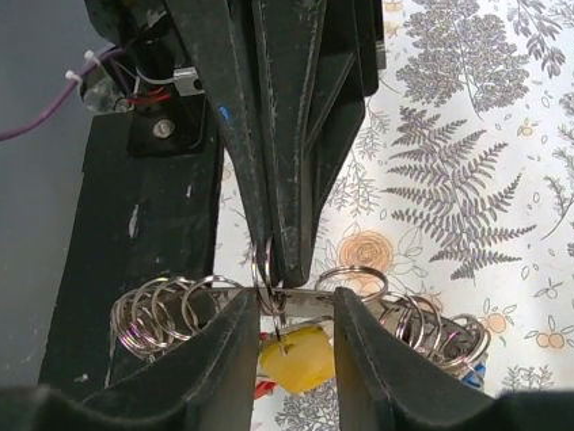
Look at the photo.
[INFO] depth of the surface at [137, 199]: 0.45 meters
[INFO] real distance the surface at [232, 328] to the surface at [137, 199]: 0.36 meters
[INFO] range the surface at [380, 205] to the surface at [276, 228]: 0.26 meters
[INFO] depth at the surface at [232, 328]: 0.11 meters
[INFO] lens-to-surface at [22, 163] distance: 0.50 meters
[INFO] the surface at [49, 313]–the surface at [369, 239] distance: 0.25 meters
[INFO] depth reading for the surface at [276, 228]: 0.15 meters
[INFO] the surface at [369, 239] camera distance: 0.39 meters
